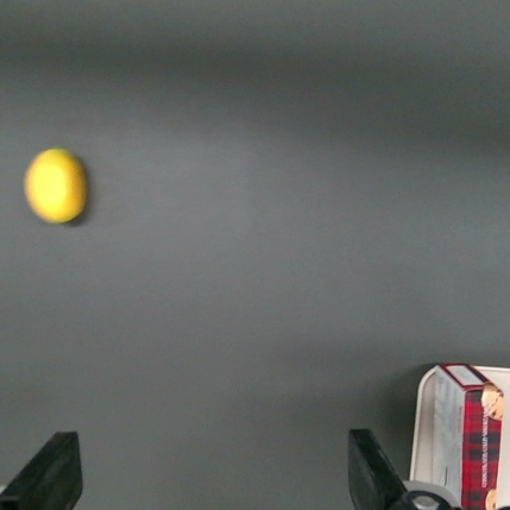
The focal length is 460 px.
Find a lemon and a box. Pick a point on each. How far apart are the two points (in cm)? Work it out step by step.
Lemon: at (57, 187), depth ≈ 51.2 cm
Box: at (470, 439), depth ≈ 43.7 cm
Gap across the image ≈ 49.5 cm
Depth gap = 51.2 - 43.7 = 7.5 cm
Total distance = √(gap across the image² + depth gap²) = √(49.5² + 7.5²) = 50.1 cm
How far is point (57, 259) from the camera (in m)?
0.548
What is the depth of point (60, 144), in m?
0.535
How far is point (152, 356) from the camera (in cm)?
56.3
